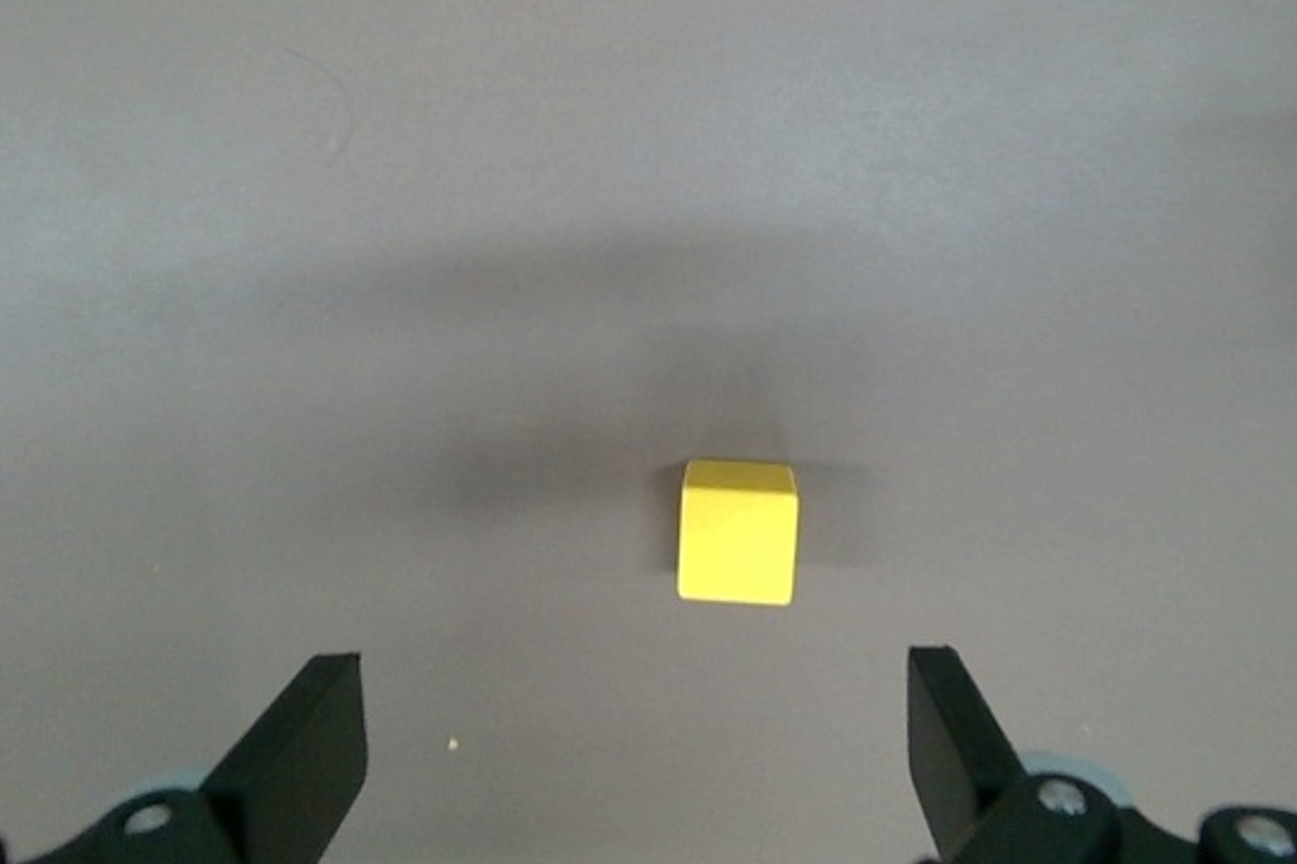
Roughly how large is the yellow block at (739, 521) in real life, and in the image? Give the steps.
Real span ≈ 6.2 cm
Edges: (735, 603), (742, 462)
Span in pixels = √((742 - 735)² + (603 - 462)²) = 141 px
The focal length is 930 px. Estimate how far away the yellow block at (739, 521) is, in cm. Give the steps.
Distance from the camera = focal length · real span / span in pixels = 930 · 6.2 / 141 = 40.9 cm
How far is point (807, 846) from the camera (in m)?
0.461
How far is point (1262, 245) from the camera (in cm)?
41.4
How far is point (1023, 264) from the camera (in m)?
0.422
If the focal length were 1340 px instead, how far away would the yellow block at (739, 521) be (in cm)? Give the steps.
Distance from the camera = focal length · real span / span in pixels = 1340 · 6.2 / 141 = 58.9 cm
